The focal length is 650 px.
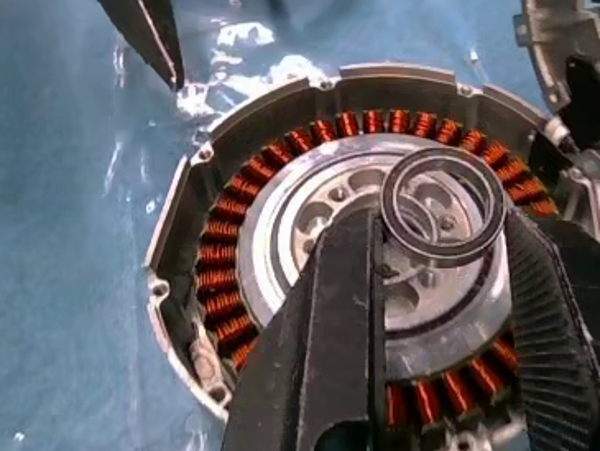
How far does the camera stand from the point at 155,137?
19.1 centimetres

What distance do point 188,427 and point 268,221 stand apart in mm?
47

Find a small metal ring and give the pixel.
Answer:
(444, 155)

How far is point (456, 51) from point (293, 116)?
69 millimetres

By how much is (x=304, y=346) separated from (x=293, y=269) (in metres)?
0.06

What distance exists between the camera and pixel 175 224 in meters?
0.14

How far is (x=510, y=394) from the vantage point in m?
0.11

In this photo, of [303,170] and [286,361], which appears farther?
[303,170]

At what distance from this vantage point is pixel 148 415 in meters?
0.15

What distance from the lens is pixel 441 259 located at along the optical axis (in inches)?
4.02

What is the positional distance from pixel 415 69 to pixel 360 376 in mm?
103

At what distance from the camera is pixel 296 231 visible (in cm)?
13.7

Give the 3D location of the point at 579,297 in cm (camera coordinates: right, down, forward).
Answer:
(3.2, 0.8, 7.2)

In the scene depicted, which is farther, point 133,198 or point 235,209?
point 133,198

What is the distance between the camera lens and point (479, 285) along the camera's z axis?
0.12 m

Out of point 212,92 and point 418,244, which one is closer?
point 418,244

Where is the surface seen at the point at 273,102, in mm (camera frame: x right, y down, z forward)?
(-6, -29, 154)

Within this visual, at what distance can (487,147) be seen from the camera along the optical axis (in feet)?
0.49
